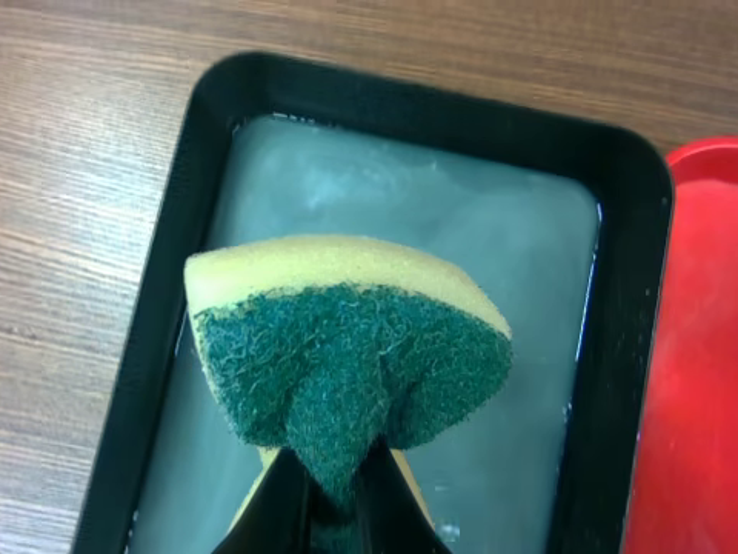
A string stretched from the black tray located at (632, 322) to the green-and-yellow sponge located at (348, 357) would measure 6.4 inches.
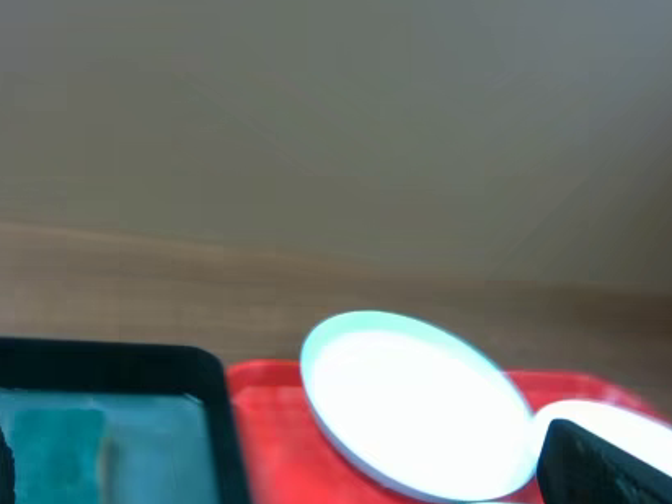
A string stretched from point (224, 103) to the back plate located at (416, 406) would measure 14.2 inches.
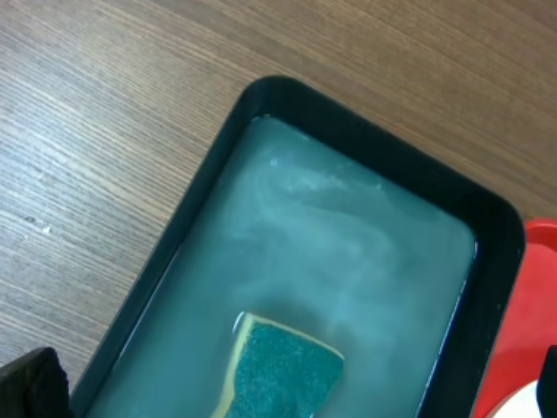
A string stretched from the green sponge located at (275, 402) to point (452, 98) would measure 9.3 inches.
